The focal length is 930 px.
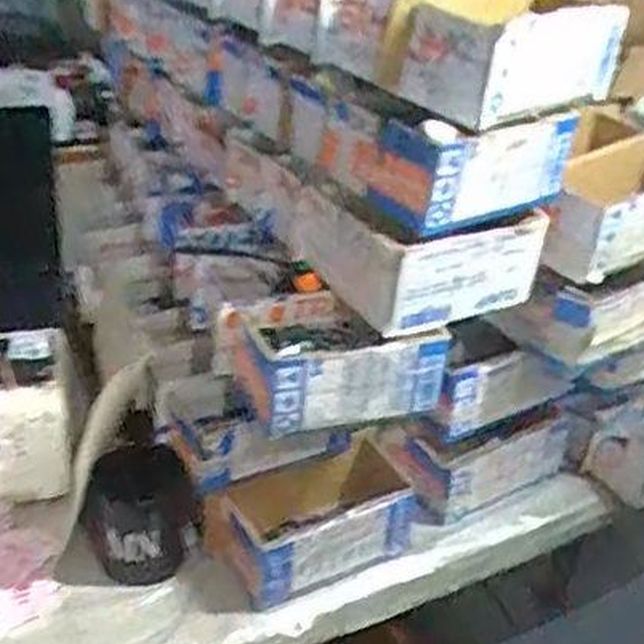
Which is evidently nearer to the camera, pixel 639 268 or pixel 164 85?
pixel 639 268

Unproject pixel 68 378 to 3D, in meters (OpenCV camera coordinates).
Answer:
(-0.238, 0.053, 0.862)

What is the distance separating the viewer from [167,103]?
100.6 cm

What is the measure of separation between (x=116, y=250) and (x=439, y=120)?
0.472 meters

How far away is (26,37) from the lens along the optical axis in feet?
6.328

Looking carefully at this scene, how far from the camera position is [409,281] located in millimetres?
711

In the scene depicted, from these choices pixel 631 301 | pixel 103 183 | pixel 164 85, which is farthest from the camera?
pixel 103 183

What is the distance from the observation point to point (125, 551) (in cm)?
79.1

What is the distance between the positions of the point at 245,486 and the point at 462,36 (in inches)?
16.58

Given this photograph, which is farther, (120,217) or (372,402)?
(120,217)

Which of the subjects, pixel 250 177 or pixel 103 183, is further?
pixel 103 183

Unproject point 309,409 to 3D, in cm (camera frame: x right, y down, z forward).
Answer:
(-0.9, 6.8, 72.0)

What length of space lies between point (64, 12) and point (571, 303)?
63.55 inches

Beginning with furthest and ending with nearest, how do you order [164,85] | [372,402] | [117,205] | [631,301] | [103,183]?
[103,183] → [117,205] → [164,85] → [631,301] → [372,402]

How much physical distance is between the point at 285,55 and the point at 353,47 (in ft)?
0.243

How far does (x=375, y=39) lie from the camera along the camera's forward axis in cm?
70.6

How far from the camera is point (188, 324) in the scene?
873 mm

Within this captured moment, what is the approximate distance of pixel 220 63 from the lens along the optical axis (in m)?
0.851

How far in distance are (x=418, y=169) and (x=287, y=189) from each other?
13.7cm

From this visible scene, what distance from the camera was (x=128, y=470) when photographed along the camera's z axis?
827 mm

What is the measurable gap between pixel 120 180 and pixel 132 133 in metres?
0.067

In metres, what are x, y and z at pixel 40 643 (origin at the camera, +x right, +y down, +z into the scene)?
(-0.230, 0.263, 0.748)

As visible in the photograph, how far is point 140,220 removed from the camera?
1027 mm
